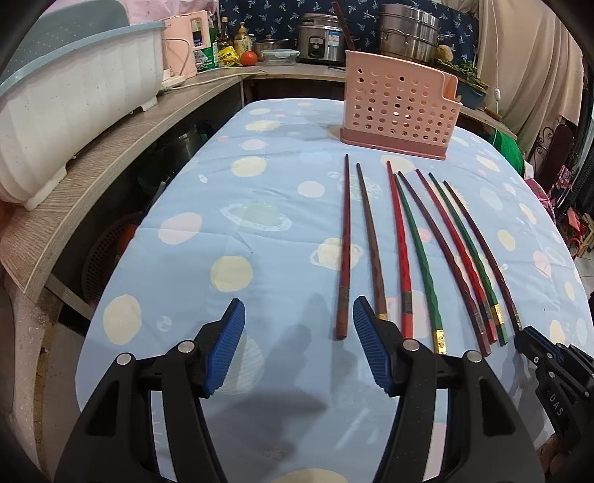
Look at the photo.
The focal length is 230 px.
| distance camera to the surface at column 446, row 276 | 172 millimeters |
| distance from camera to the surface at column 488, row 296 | 155 millimeters |
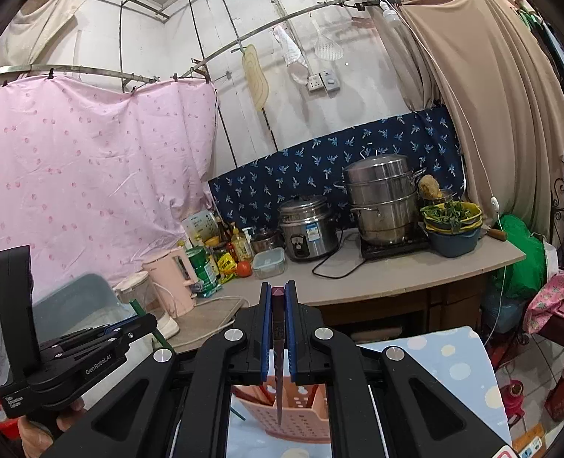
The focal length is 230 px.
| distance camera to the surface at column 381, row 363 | 61 millimeters |
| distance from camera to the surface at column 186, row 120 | 1143 millimeters |
